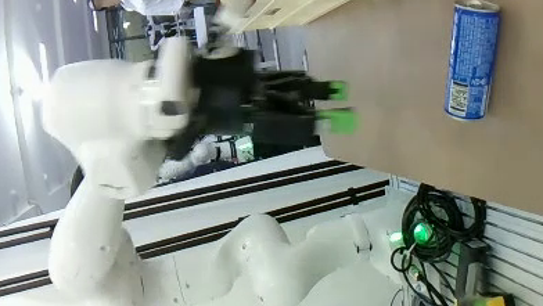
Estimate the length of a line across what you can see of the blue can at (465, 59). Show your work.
Actual size ≈ 4.9 cm
Endpoints: (450, 58), (493, 62)
Size in pixels = √((493 − 450)² + (62 − 58)²) = 43 px
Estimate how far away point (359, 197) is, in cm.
186.3
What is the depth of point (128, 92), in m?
0.47
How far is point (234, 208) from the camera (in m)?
1.73
